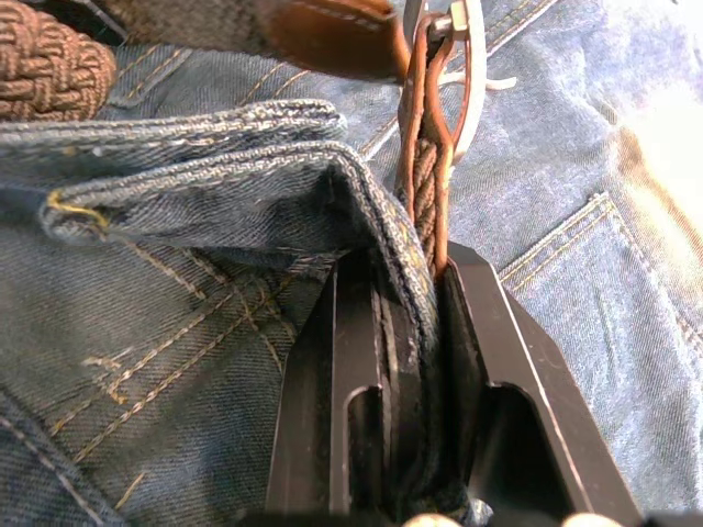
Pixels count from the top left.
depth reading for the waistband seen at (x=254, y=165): 6.7 centimetres
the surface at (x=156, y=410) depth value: 9.0 centimetres
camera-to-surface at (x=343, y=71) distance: 8.5 centimetres
